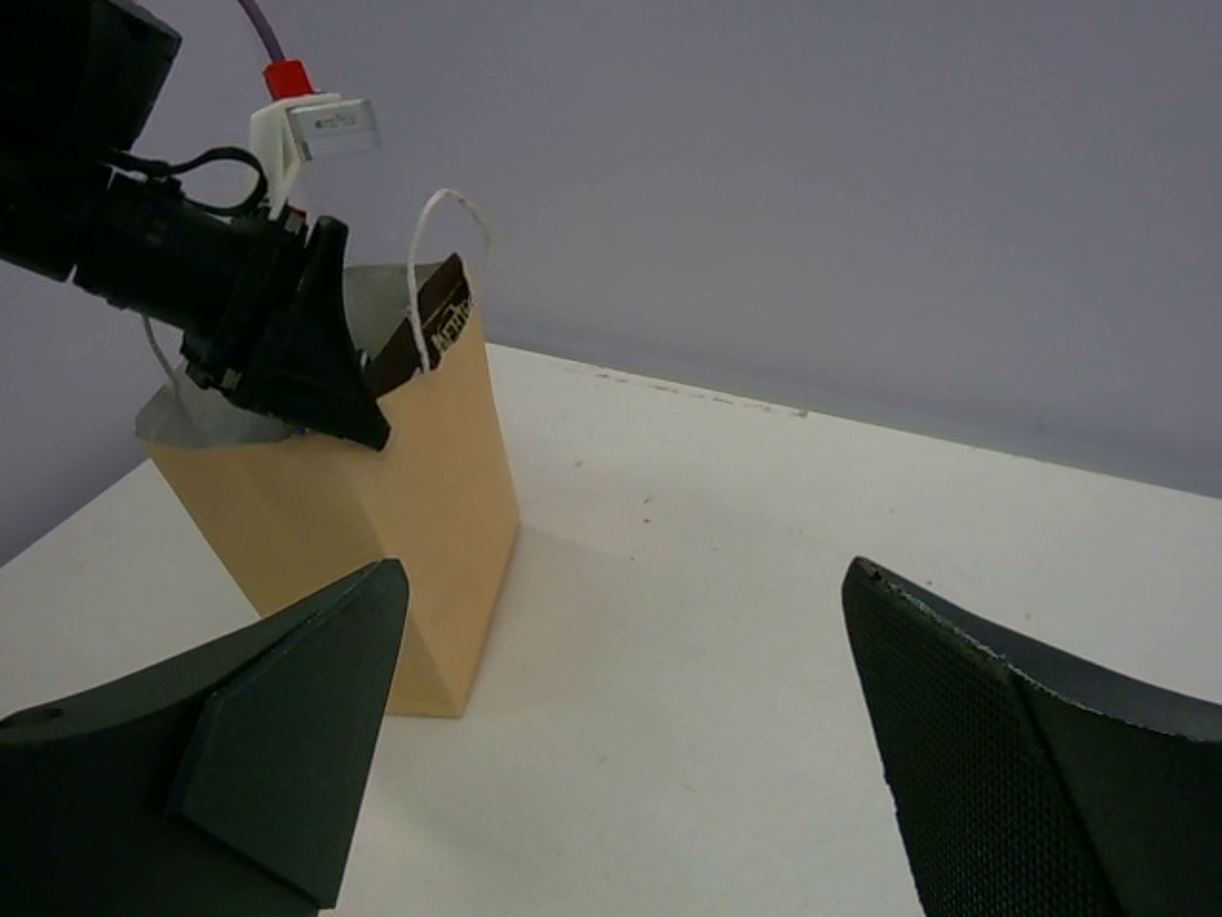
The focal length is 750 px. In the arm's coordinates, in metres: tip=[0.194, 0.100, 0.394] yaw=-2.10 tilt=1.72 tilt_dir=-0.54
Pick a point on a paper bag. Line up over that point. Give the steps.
Paper bag: at (294, 507)
Where the gripper would land: below the image
Gap right in the image: about -0.208 m
Gap up in the image: about 0.205 m
Image right, in the arm's axes = (cos(yaw), sin(yaw)) = (cos(-2.10), sin(-2.10)) = (-0.505, -0.863)
Image up, in the arm's axes = (-sin(yaw), cos(yaw)) = (0.863, -0.505)
Move = gap right * image right + gap up * image up = -0.208 * (-0.505, -0.863) + 0.205 * (0.863, -0.505) = (0.282, 0.076) m
New position = tip + move = (0.194, 0.100) + (0.282, 0.076) = (0.476, 0.176) m
Distance to move = sqrt(0.282^2 + 0.076^2) = 0.292 m
Lined up to begin with (within 0.02 m)? 0.292 >= 0.02, so no
